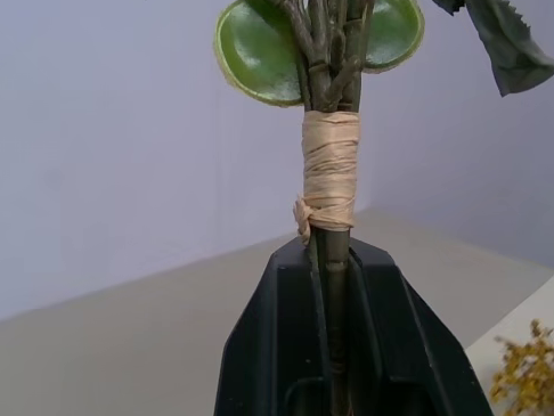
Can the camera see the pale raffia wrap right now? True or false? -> true
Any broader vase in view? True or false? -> false
